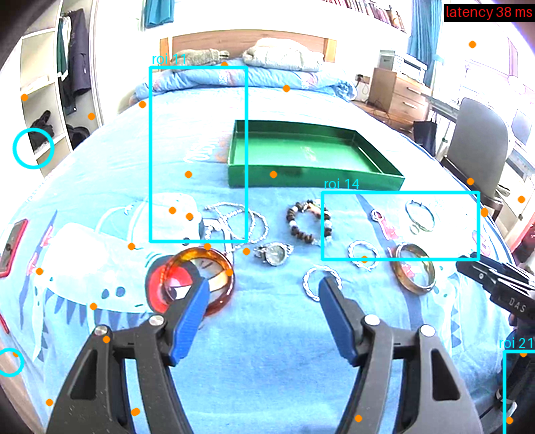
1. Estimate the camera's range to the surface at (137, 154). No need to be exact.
About 366 millimetres
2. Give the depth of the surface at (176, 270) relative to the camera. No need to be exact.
About 198 millimetres
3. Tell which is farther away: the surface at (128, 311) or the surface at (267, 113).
The surface at (267, 113)
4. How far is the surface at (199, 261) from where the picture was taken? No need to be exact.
About 208 millimetres
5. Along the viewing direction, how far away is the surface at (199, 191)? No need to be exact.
About 280 millimetres
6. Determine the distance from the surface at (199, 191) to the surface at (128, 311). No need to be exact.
About 186 millimetres
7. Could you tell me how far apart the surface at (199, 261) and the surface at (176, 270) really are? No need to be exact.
About 26 millimetres
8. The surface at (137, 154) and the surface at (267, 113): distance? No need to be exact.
About 419 millimetres
